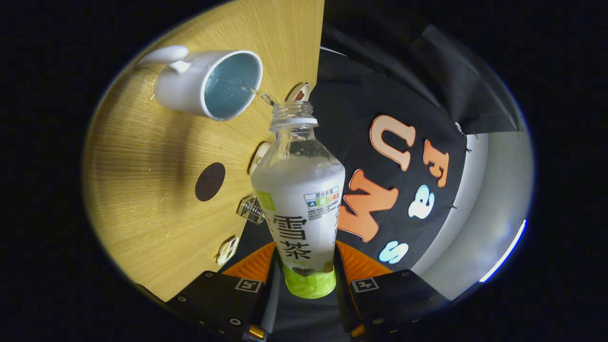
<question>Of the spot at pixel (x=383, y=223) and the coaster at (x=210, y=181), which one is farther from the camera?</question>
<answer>The spot at pixel (x=383, y=223)</answer>
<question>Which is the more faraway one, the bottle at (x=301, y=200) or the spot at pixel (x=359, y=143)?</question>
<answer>The spot at pixel (x=359, y=143)</answer>
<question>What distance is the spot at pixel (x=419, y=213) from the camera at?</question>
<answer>Roughly 80.7 cm</answer>
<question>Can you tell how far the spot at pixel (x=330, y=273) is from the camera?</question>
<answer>Roughly 11.8 cm</answer>
